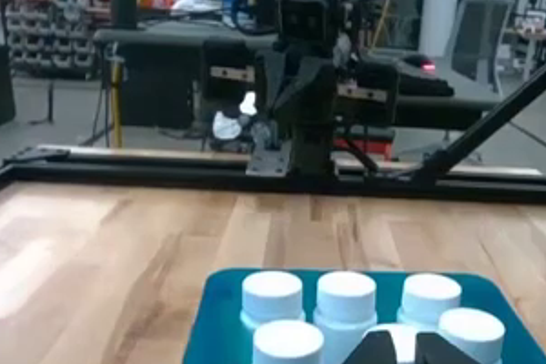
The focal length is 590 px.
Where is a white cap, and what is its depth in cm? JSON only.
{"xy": [288, 339], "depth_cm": 30.0}
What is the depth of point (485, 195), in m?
0.848
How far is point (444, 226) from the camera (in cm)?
70.7
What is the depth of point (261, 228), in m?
0.662
